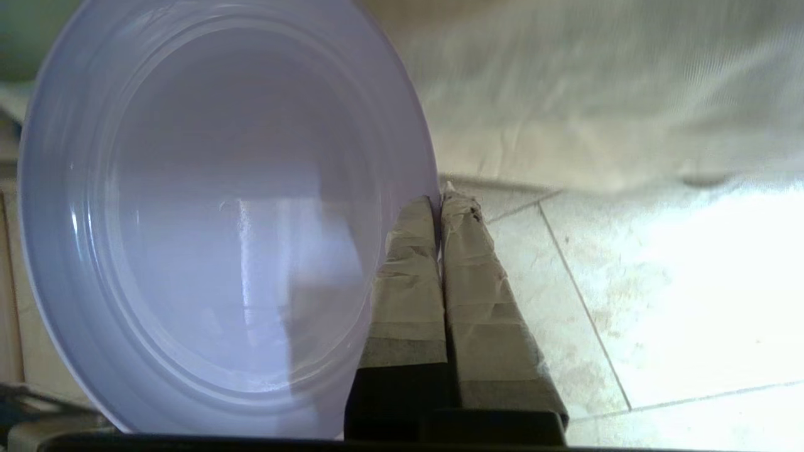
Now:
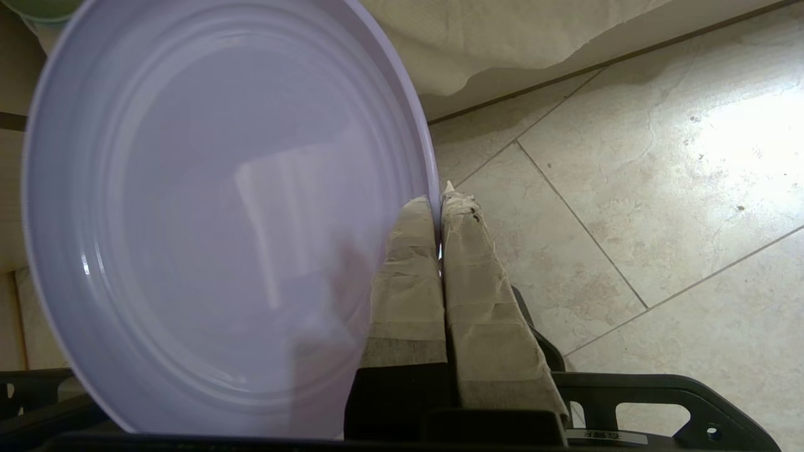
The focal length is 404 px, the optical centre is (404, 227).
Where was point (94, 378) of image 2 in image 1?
moved
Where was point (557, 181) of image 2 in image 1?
[571, 258]
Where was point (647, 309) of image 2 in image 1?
[630, 409]
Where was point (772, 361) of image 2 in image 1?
out of view
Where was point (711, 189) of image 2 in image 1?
[733, 313]
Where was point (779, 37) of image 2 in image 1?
out of view
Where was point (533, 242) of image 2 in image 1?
[531, 311]
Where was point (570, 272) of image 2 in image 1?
[561, 351]
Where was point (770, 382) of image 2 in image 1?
out of view
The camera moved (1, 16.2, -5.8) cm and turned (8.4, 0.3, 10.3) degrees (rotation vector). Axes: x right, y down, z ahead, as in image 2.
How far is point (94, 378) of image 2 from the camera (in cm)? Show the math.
Same point in image 1: it moved, so can't triangulate
Depth by eye ≈ 17.5 cm
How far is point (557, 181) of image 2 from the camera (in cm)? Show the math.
Same point in image 1: (571, 258)
Lens distortion: small
Corrected for the turn = (571, 258) rotated by (-8.4, -0.3, -10.3) degrees = (580, 287)
Shift in y = 287 − 181 = 106 px
Pixels from centre = 287 − 227 = 60 px
Depth = (focal length × move down − pixels from centre × move ahead) / shift = (404 × 16.2 − 60 × (-5.8)) / 106 = (6544.8 − (-348)) / 106 = 6892.8 / 106 = 65.0 cm
